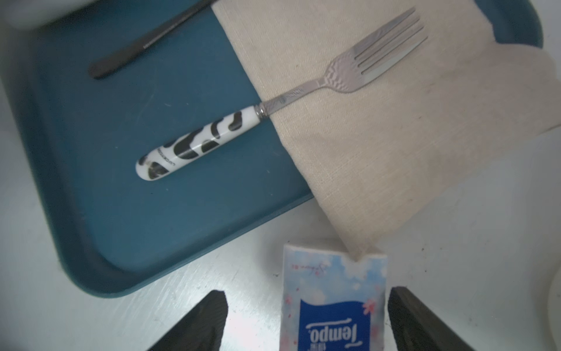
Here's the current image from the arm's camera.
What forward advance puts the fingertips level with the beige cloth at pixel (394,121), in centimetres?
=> Approximately 6.0 centimetres.
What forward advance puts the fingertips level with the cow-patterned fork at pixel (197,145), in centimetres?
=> Approximately 5.5 centimetres.
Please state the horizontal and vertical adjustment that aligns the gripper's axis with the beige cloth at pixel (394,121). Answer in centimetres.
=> Right 5.7 centimetres, up 6.5 centimetres.
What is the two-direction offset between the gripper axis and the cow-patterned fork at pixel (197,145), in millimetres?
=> Left 63 millimetres, up 52 millimetres.
